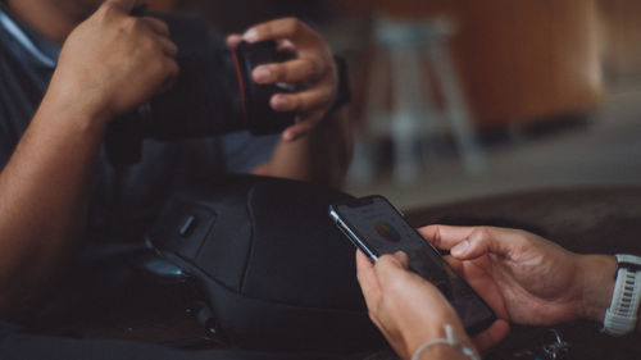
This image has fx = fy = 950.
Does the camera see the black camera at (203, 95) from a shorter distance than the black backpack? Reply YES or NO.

NO

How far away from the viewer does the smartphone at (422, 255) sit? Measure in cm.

75.7

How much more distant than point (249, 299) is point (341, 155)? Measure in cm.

53.4

